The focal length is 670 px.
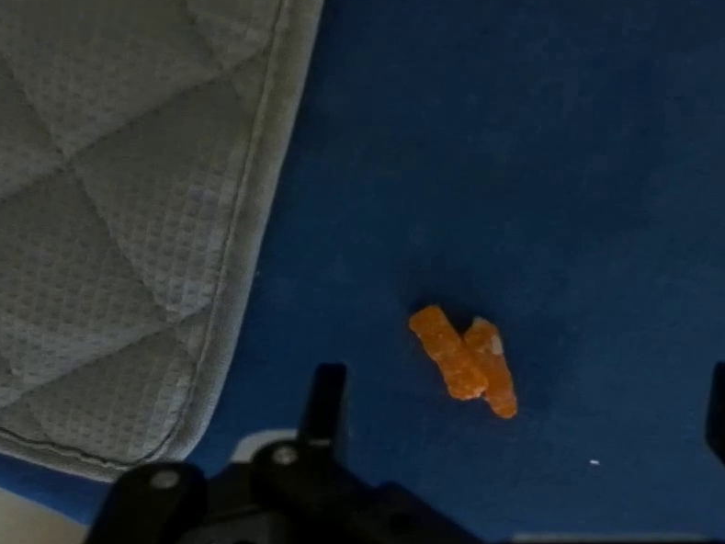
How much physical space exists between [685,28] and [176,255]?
0.491ft

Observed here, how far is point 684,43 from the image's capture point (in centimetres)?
17.5

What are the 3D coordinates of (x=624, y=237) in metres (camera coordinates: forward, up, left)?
(0.190, 0.010, -0.075)

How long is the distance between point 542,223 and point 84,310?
0.443ft

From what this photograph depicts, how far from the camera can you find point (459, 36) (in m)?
0.181

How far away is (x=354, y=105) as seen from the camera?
18.9cm

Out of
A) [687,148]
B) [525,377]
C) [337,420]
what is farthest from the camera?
[525,377]

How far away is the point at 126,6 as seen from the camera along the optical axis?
180mm

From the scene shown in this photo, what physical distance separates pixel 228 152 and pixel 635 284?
12.1cm

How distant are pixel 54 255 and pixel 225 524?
0.119 metres

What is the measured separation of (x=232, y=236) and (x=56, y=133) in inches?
2.11

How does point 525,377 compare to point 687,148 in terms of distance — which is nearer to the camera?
point 687,148

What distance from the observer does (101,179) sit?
0.627 feet

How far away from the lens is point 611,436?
20.7cm

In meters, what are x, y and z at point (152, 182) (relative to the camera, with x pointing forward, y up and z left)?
(0.189, 0.024, 0.057)

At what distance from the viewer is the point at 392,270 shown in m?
0.199

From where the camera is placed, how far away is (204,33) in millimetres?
179

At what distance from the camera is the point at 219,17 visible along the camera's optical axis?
0.178 m

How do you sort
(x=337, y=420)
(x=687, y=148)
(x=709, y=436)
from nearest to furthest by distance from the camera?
(x=337, y=420) → (x=709, y=436) → (x=687, y=148)

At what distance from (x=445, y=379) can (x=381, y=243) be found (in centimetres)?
4.4

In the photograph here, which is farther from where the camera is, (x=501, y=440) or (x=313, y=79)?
(x=501, y=440)

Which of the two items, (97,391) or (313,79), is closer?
(313,79)

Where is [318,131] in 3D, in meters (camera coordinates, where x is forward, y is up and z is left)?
(0.192, 0.039, 0.012)
